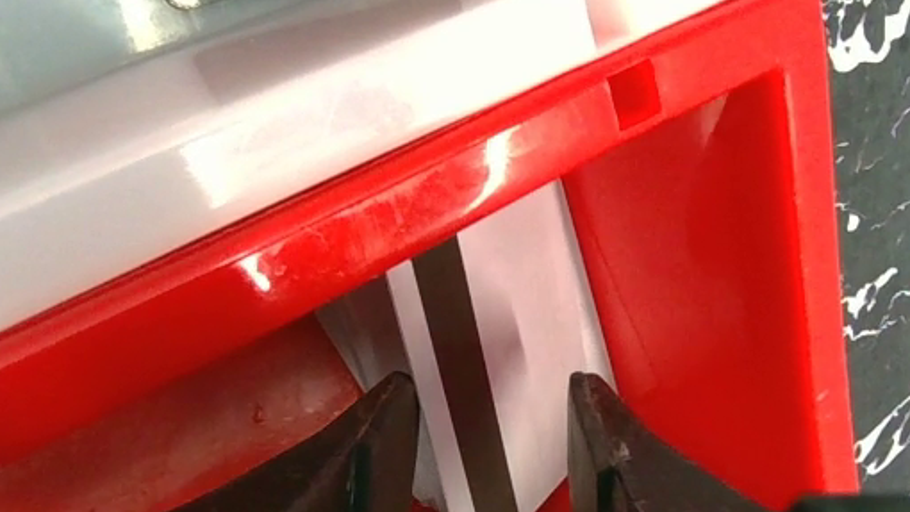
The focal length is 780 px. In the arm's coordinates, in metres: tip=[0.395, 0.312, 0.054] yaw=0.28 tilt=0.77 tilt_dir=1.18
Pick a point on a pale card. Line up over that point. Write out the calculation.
Pale card: at (493, 380)
Where the gripper would land: (453, 364)
Offset right in the picture: about 0.011 m
Offset up in the picture: about -0.006 m
Picture right, in the arm's axes = (cos(yaw), sin(yaw)) = (cos(0.28), sin(0.28)) = (0.961, 0.276)
Picture up, in the arm's axes = (-sin(yaw), cos(yaw)) = (-0.276, 0.961)
Move = offset right * picture right + offset up * picture up = 0.011 * (0.961, 0.276) + (-0.006) * (-0.276, 0.961) = (0.012, -0.003) m
Goal = tip + move = (0.395, 0.312) + (0.012, -0.003) = (0.407, 0.309) m
Distance to move = sqrt(0.012^2 + (-0.003)^2) = 0.012 m
Already lined up (within 0.02 m)? 0.012 < 0.02, so yes
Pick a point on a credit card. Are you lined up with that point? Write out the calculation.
Credit card: at (530, 332)
Where the gripper would land: (453, 364)
Offset right in the picture: about 0.022 m
Offset up in the picture: about 0.002 m
Picture right, in the arm's axes = (cos(yaw), sin(yaw)) = (cos(0.28), sin(0.28)) = (0.961, 0.276)
Picture up, in the arm's axes = (-sin(yaw), cos(yaw)) = (-0.276, 0.961)
Move = offset right * picture right + offset up * picture up = 0.022 * (0.961, 0.276) + 0.002 * (-0.276, 0.961) = (0.021, 0.008) m
Goal = tip + move = (0.395, 0.312) + (0.021, 0.008) = (0.416, 0.320) m
Distance to move = sqrt(0.021^2 + 0.008^2) = 0.022 m
Lined up (within 0.02 m)? 0.022 >= 0.02, so no
